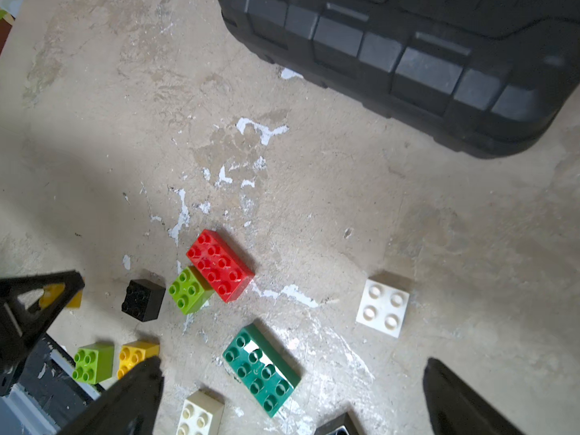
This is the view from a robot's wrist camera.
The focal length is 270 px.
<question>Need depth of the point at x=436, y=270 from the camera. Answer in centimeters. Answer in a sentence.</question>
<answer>The point at x=436, y=270 sits 21.5cm from the camera.</answer>
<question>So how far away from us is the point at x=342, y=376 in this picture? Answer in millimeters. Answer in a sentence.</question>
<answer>The depth of the point at x=342, y=376 is 225mm.</answer>
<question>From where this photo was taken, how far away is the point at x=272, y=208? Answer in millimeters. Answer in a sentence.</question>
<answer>The point at x=272, y=208 has a depth from the camera of 267mm.</answer>
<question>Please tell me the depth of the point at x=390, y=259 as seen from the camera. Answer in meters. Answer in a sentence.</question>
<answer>Along the camera's viewing axis, the point at x=390, y=259 is 0.227m out.</answer>
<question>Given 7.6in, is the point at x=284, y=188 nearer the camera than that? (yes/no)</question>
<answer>No.</answer>
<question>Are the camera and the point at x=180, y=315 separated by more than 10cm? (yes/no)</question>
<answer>Yes.</answer>
